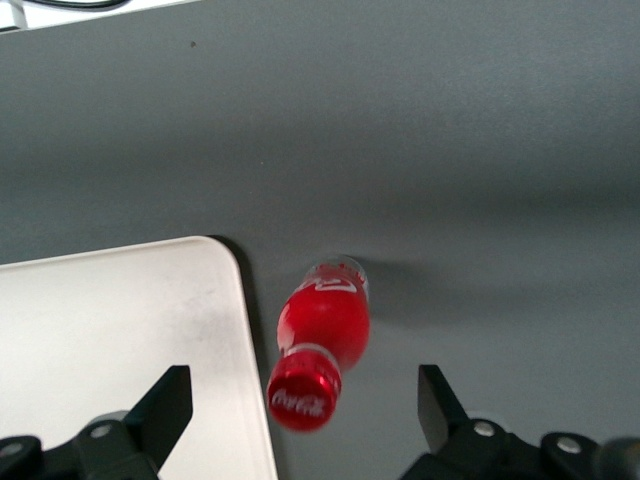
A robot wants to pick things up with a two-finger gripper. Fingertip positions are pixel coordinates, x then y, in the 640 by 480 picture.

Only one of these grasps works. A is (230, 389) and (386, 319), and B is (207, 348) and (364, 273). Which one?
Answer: A

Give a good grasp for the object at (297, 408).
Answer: [[256, 349], [364, 375]]

